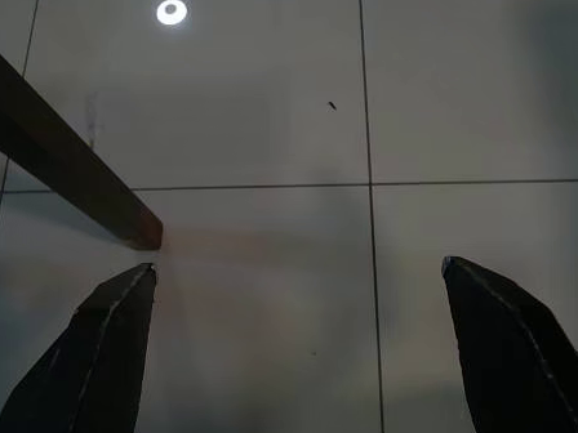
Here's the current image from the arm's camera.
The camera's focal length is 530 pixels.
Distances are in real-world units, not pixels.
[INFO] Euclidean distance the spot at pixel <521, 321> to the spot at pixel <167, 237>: 70 cm
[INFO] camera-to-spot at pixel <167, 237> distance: 75 cm
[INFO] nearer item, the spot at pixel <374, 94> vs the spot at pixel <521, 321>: the spot at pixel <521, 321>
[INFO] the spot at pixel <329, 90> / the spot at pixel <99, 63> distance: 38 cm
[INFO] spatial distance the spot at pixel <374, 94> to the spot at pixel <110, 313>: 76 cm
